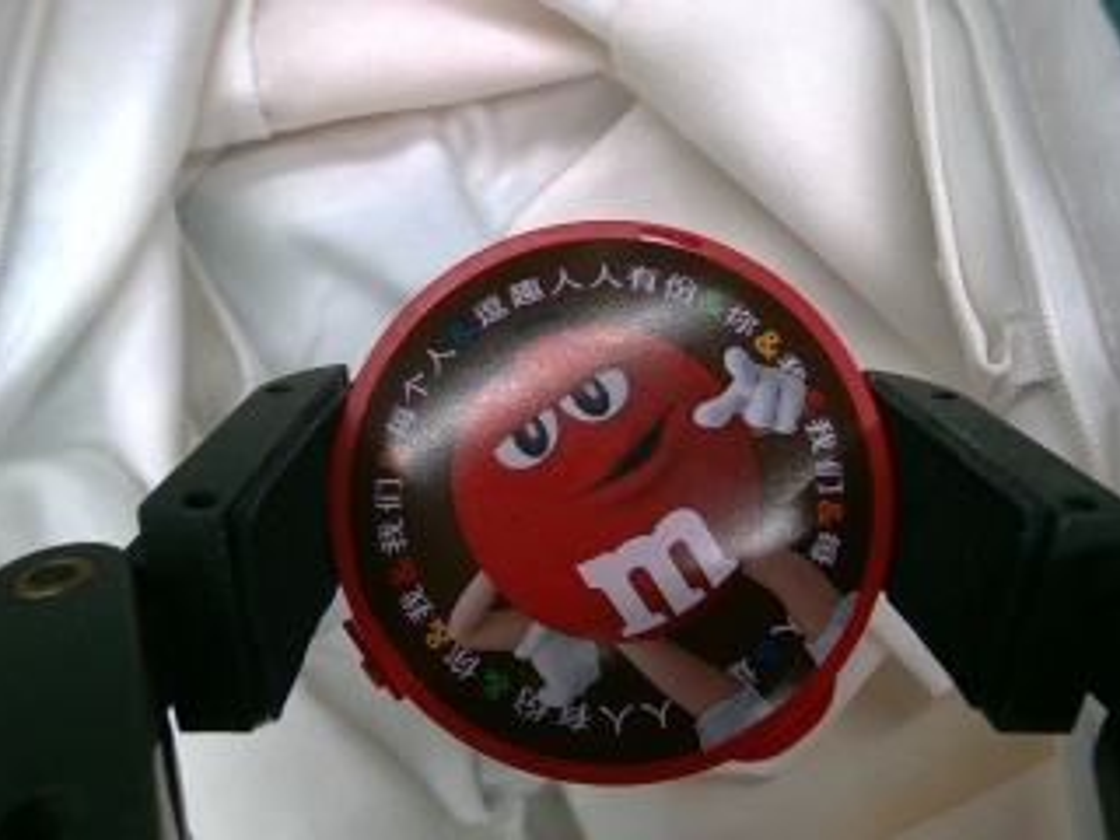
Q: How far does the camera sit from the cartoon lid? (in cm) Leave out the unit.
A: 7.7
Q: The cartoon lid — how wide is it in reality? (in cm) Leave out the unit.
A: 5.7
